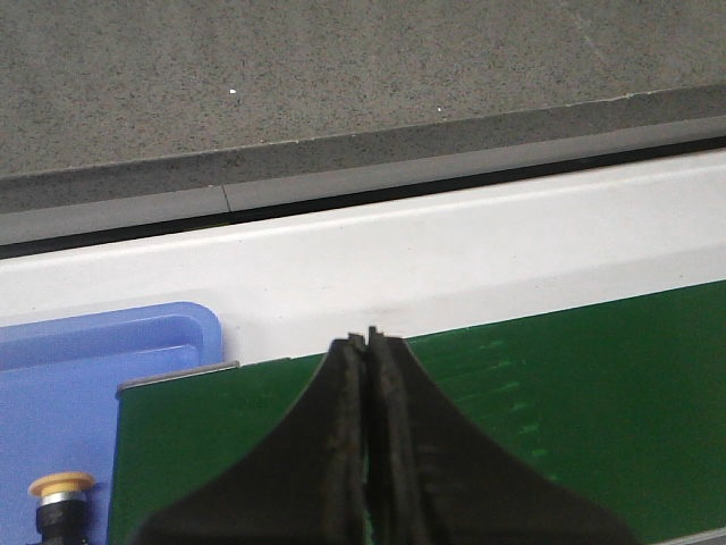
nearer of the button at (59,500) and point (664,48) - The button at (59,500)
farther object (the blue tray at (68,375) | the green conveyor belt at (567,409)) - The blue tray
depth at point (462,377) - 36 centimetres
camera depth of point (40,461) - 39 centimetres
